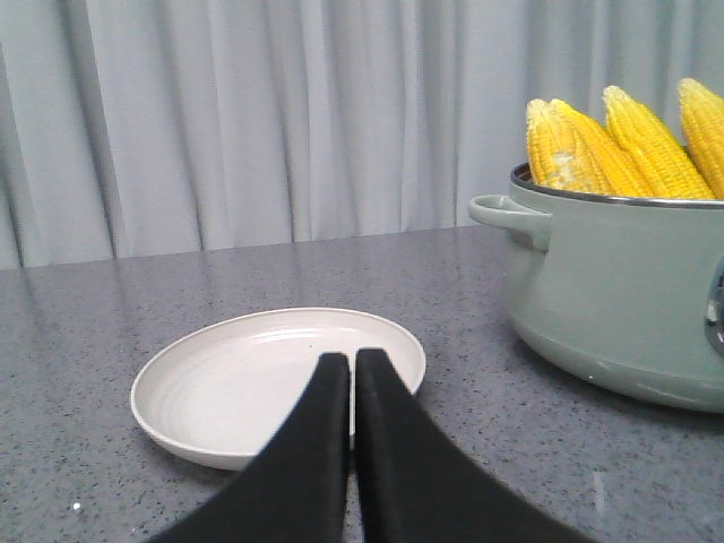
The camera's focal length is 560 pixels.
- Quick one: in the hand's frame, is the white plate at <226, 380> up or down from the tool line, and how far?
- down 0.171m
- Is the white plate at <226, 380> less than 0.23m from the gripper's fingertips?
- no
